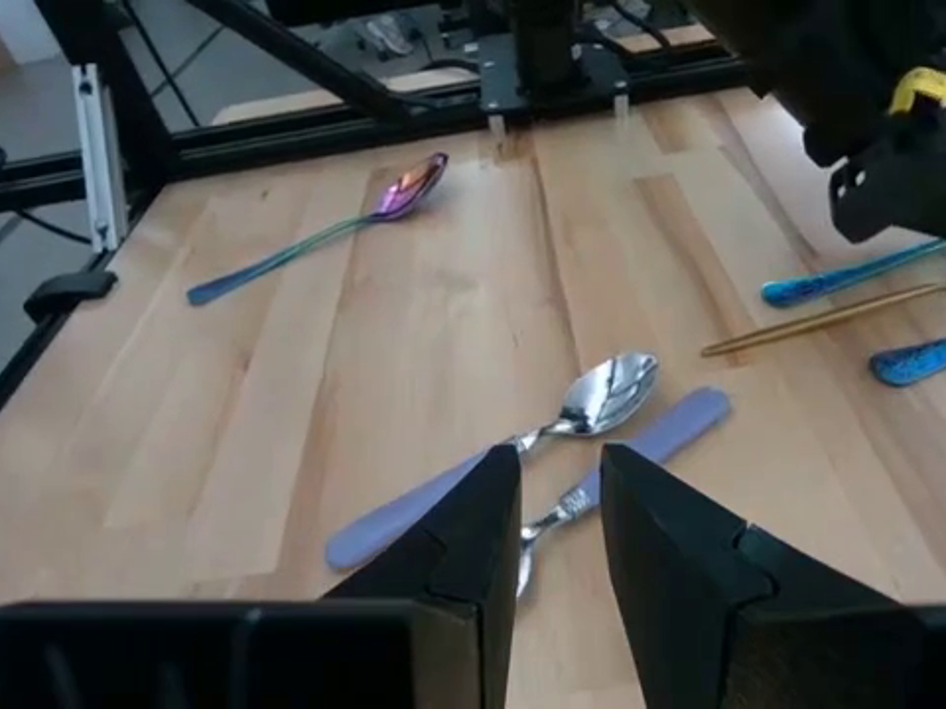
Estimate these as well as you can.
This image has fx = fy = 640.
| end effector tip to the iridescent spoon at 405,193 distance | 39.2 cm |
